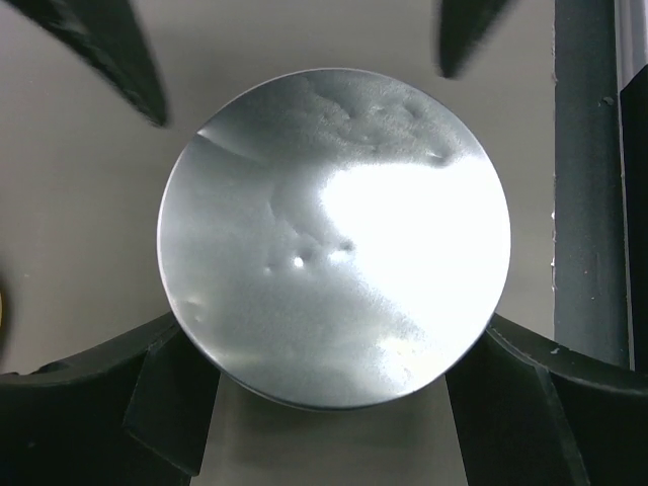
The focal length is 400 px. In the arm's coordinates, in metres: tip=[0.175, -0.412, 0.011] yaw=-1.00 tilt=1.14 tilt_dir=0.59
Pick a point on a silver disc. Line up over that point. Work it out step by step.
Silver disc: pixel (334, 232)
Spot straight below the gripper: (331, 294)
Gap right in the picture: about 0.003 m
Gap up in the picture: about 0.005 m
Picture right, in the arm's axes = (cos(yaw), sin(yaw)) = (cos(-1.00), sin(-1.00)) = (0.540, -0.841)
Picture up, in the arm's axes = (-sin(yaw), cos(yaw)) = (0.841, 0.540)
Move = gap right * picture right + gap up * picture up = 0.003 * (0.540, -0.841) + 0.005 * (0.841, 0.540) = (0.006, 0.000) m
New position = tip + move = (0.175, -0.412) + (0.006, 0.000) = (0.181, -0.412) m
Distance to move = sqrt(0.006^2 + 0.000^2) = 0.006 m
Lined up to begin with (within 0.02 m)? 0.006 < 0.02, so yes
